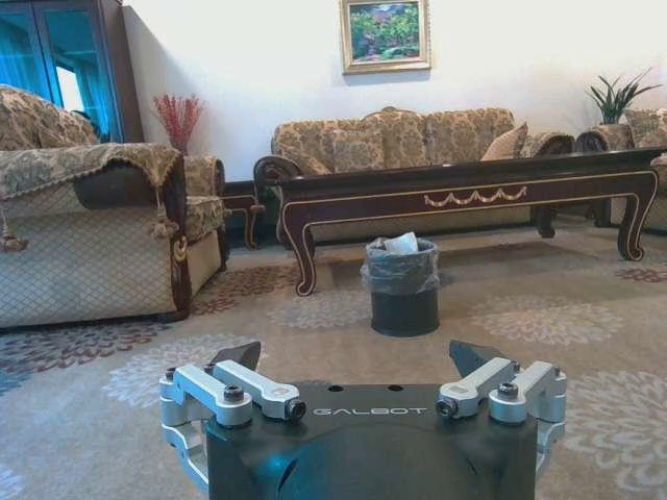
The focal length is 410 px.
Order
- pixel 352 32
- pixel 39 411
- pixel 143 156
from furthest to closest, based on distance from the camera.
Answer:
pixel 352 32
pixel 143 156
pixel 39 411

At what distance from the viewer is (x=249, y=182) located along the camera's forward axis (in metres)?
2.916

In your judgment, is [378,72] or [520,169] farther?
[378,72]

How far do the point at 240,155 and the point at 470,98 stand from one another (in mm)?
2155

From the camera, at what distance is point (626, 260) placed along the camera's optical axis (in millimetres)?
1910

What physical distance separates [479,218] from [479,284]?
130.9 centimetres

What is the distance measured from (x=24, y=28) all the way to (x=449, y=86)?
340.8cm

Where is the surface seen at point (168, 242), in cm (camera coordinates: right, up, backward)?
(-62.6, 5.0, -153.2)

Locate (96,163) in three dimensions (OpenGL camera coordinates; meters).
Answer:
(-0.771, 0.298, -1.313)

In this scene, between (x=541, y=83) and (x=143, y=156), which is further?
(x=541, y=83)

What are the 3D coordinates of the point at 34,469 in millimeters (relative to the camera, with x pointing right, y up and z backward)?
(-591, -420, -801)

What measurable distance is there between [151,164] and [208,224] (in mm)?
556

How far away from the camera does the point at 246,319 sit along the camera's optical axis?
1575mm

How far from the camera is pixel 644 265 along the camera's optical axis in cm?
182.8

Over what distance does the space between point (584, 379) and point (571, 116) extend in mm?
3663

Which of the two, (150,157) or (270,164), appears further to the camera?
(270,164)

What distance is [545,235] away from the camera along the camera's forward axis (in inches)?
102.79

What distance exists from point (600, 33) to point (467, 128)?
5.307 ft

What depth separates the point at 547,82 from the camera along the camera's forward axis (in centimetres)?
374.5

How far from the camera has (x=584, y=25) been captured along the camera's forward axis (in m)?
3.678

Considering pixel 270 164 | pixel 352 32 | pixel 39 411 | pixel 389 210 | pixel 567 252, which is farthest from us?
pixel 352 32

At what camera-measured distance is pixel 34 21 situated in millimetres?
3007

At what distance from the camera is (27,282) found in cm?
149.9
